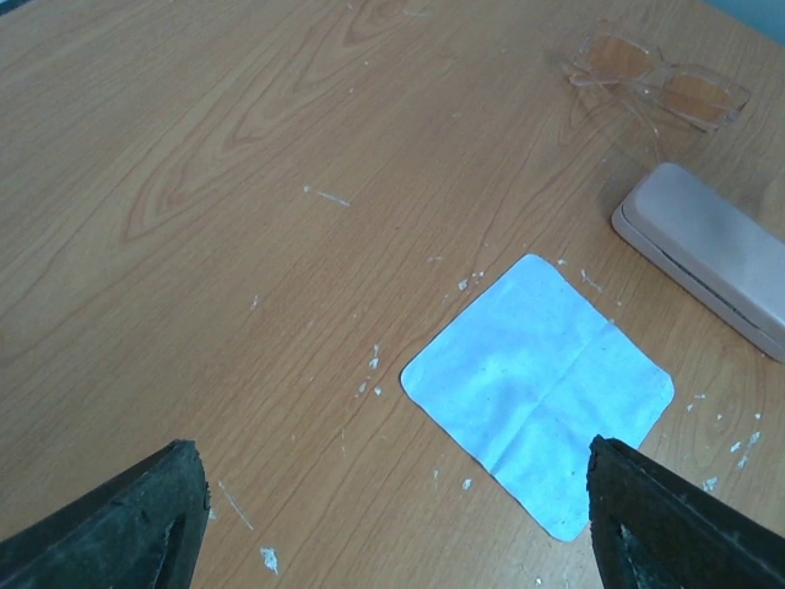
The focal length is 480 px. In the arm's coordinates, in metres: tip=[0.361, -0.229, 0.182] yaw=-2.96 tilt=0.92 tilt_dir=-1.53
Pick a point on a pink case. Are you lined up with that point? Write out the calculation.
Pink case: at (675, 220)
Spot straight below the gripper: (335, 513)
Error right in the image ≈ 0.226 m
Error up in the image ≈ 0.190 m
Image right, in the arm's axes = (cos(yaw), sin(yaw)) = (cos(-2.96), sin(-2.96)) = (-0.984, -0.181)
Image up, in the arm's axes = (-sin(yaw), cos(yaw)) = (0.181, -0.984)
Move = error right · image right + error up · image up = 0.226 · (-0.984, -0.181) + 0.190 · (0.181, -0.984) = (-0.188, -0.228) m
Target = tip + move = (0.361, -0.229) + (-0.188, -0.228) = (0.173, -0.457) m
Distance to move = √((-0.188)² + (-0.228)²) = 0.296 m
Lined up (within 0.02 m)? 0.296 ≥ 0.02, so no
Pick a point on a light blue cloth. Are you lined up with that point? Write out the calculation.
Light blue cloth: at (530, 374)
Spot straight below the gripper: (335, 513)
Error right in the image ≈ 0.117 m
Error up in the image ≈ 0.081 m
Image right, in the arm's axes = (cos(yaw), sin(yaw)) = (cos(-2.96), sin(-2.96)) = (-0.984, -0.181)
Image up, in the arm's axes = (-sin(yaw), cos(yaw)) = (0.181, -0.984)
Move = error right · image right + error up · image up = 0.117 · (-0.984, -0.181) + 0.081 · (0.181, -0.984) = (-0.100, -0.101) m
Target = tip + move = (0.361, -0.229) + (-0.100, -0.101) = (0.261, -0.330) m
Distance to move = √((-0.100)² + (-0.101)²) = 0.142 m
Lined up (within 0.02 m)? 0.142 ≥ 0.02, so no
